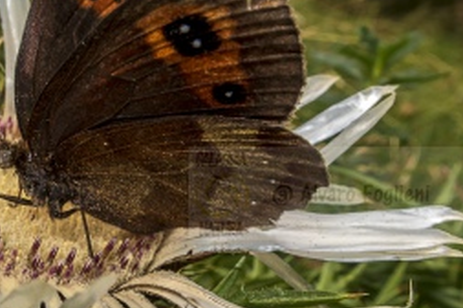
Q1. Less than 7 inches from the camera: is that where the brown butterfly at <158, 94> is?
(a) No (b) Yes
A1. b

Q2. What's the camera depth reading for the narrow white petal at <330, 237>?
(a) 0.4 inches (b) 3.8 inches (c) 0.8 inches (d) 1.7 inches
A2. b

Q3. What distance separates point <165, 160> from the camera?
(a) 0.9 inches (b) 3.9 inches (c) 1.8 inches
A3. b

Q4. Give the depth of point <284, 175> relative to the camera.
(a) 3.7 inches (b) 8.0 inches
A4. a

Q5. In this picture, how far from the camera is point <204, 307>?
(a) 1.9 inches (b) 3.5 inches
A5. b

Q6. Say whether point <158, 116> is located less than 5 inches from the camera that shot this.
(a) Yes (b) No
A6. a

